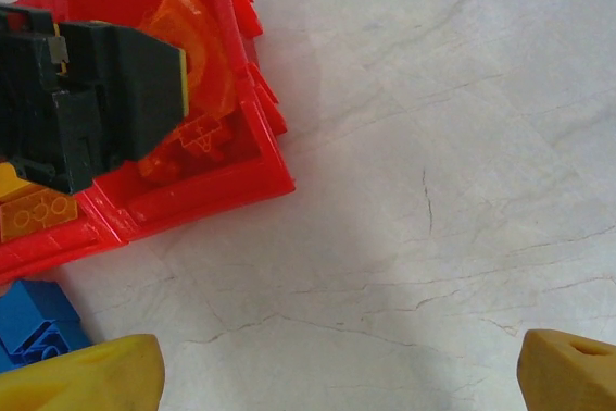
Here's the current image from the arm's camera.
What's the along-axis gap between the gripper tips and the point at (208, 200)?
17.1 cm in the pointing direction.
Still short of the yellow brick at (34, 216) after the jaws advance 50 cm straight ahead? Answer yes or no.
No
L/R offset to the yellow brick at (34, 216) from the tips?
Something like 22.1 cm to the left.
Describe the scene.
Red plastic bins holding orange and yellow pieces sit at the upper left of a pale, marble-look surface, with a blue block-like object below them. A black device partly covers the bins. Yellow gripper fingertips show at the lower left and lower right edges.
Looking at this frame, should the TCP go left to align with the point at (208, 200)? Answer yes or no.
Yes
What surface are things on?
A pale grey, marble-look surface
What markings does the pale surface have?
Thin, dark, crack-like veins
